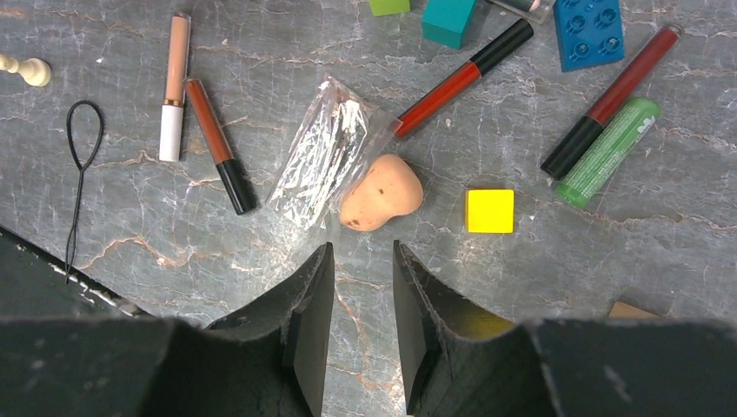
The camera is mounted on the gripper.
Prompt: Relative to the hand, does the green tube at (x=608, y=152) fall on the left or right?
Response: right

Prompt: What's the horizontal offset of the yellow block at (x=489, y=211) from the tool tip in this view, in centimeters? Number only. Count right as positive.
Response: +7.2

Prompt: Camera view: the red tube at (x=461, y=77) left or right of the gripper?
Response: right

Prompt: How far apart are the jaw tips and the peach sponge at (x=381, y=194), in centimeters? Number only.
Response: 7.2

